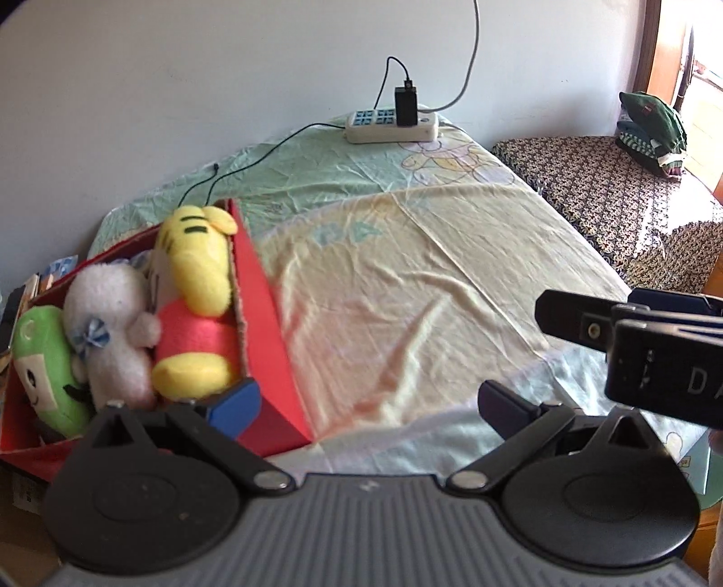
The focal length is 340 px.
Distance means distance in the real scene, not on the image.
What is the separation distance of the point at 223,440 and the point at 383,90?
29.11 inches

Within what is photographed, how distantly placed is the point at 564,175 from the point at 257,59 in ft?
2.358

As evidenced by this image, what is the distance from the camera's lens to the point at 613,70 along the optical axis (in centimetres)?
70.4

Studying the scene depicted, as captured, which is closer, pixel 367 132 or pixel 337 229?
pixel 337 229

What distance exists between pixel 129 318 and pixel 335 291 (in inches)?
8.51

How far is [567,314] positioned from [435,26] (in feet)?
2.396

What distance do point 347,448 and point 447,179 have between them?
0.394 m

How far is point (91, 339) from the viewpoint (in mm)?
168

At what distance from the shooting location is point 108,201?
542 millimetres

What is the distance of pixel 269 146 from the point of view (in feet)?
1.962

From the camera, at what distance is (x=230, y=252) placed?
223mm

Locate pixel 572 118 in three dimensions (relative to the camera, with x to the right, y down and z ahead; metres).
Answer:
(0.648, -0.592, 0.828)

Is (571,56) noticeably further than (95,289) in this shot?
Yes

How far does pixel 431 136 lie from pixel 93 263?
542 mm

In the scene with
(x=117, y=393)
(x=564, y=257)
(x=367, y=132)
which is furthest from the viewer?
(x=367, y=132)

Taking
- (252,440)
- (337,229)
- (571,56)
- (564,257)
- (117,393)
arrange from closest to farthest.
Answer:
1. (117,393)
2. (252,440)
3. (564,257)
4. (337,229)
5. (571,56)

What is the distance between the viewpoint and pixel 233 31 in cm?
42.0

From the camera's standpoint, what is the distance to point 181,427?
74 millimetres

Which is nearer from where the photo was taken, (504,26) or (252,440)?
(252,440)

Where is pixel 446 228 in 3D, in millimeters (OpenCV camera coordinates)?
(92, -90, 405)

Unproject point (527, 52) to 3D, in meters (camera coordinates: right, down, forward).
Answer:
(0.400, -0.644, 0.624)

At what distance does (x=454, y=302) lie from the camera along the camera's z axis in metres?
0.338

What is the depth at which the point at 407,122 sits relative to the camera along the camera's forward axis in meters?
0.517
